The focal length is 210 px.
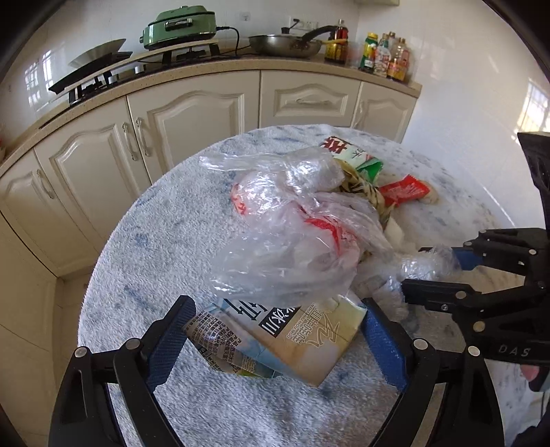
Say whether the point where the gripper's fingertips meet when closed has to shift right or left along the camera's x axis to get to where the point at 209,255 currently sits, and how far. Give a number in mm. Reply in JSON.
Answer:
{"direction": "left", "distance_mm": 48}

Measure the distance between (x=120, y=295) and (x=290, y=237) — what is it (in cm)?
13.1

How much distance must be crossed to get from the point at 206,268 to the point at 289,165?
8.9 centimetres

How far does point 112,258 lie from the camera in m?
0.144

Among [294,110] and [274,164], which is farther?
[294,110]

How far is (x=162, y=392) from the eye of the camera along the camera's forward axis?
0.089m

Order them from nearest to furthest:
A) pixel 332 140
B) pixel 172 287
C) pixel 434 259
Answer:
pixel 434 259
pixel 172 287
pixel 332 140

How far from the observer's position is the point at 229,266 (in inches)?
3.64

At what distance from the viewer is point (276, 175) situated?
12.2 cm

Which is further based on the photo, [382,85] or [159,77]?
[382,85]

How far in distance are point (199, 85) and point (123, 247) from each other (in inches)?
21.64

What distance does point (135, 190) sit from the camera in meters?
0.631

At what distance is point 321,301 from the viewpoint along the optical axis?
102 millimetres

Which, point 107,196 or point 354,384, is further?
point 107,196

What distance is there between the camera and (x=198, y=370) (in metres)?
0.103

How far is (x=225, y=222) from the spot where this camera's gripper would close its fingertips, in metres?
0.078

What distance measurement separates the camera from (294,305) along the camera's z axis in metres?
0.099

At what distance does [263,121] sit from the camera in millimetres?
639

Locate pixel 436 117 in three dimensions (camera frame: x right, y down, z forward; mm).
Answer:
(754, -583, 678)

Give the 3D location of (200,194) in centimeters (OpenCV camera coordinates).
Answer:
(-7.2, -4.4, 19.3)

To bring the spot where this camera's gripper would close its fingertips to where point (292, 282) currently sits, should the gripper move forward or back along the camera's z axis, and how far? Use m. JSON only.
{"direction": "back", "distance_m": 0.041}

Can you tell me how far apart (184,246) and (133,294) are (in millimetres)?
55

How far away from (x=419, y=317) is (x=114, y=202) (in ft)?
2.873

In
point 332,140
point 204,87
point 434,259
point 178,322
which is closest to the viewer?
point 178,322

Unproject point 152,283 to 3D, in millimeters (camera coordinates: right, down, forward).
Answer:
(-89, 30, 135)

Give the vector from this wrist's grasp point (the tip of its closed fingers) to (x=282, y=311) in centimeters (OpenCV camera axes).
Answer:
(0.3, -0.2, -3.3)

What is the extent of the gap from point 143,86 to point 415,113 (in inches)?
45.43
